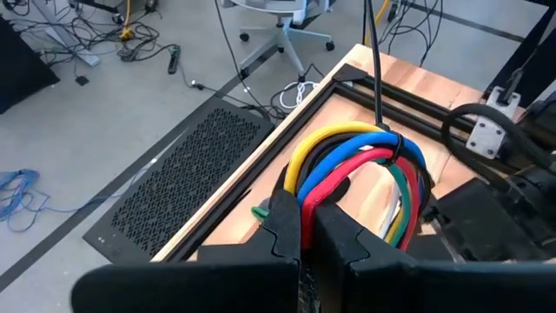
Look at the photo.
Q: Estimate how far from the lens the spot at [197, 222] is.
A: 0.473 m.
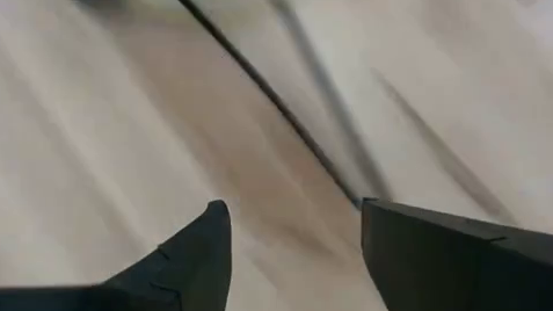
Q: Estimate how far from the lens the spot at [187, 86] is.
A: 0.190 m.
